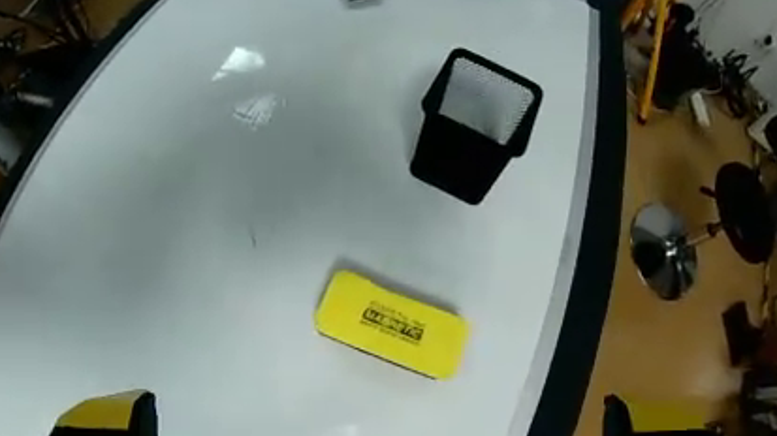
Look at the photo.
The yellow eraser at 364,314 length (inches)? 4.2
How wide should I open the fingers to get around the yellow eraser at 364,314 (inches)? 1.9
